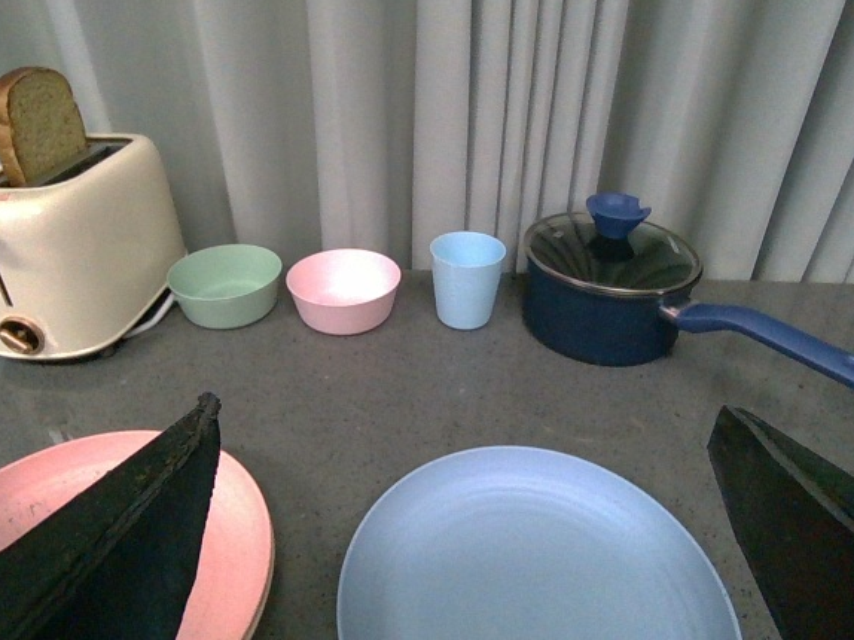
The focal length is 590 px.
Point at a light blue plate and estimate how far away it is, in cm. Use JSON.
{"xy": [499, 542], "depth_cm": 38.6}
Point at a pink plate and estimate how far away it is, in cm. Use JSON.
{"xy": [3, 505], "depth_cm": 38.4}
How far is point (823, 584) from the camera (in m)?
0.076
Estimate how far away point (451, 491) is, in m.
0.408
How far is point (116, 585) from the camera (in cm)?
7.1
